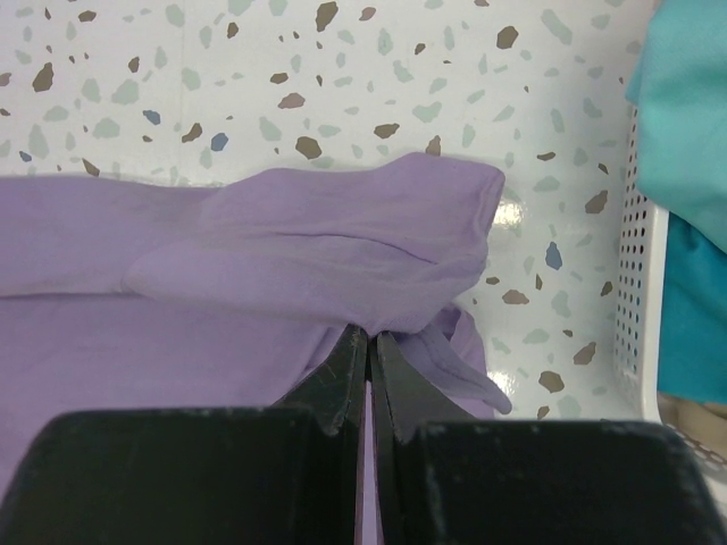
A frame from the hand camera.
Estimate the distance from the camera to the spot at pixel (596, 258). 34.7 centimeters.
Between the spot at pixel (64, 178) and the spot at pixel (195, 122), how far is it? 11.7 centimeters.
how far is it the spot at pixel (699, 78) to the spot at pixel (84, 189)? 41.6 centimeters.
